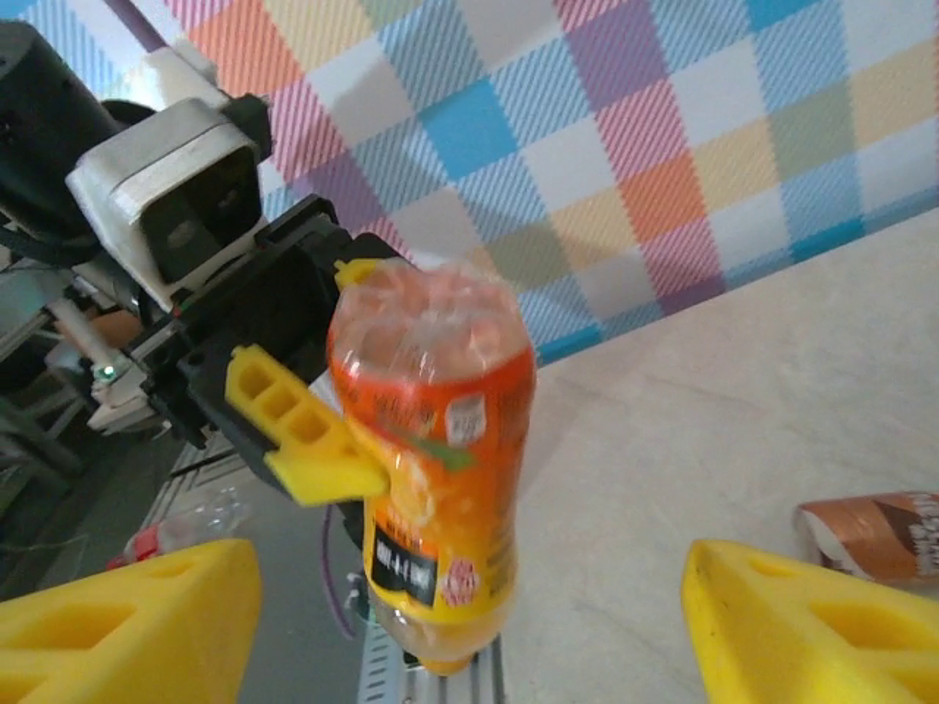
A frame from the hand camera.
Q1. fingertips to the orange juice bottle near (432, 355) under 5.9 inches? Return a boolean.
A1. True

